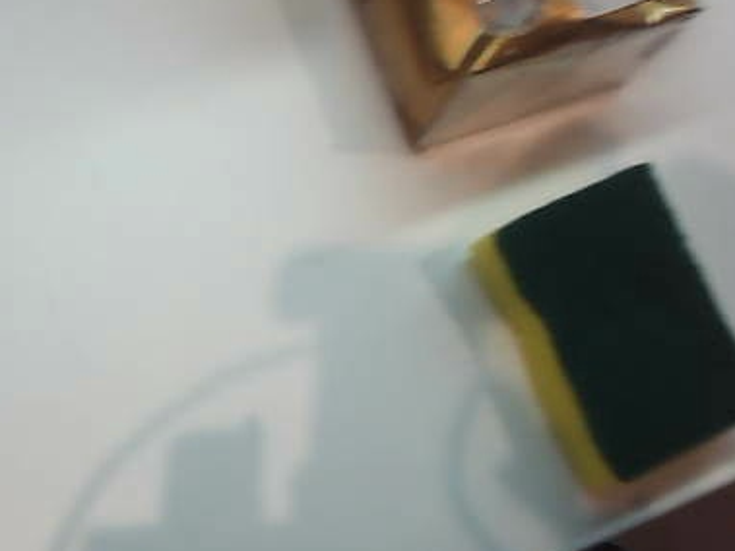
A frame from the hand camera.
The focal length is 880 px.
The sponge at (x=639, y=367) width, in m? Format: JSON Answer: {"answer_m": 0.071}
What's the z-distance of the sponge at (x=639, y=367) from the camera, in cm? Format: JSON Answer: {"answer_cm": 31.6}
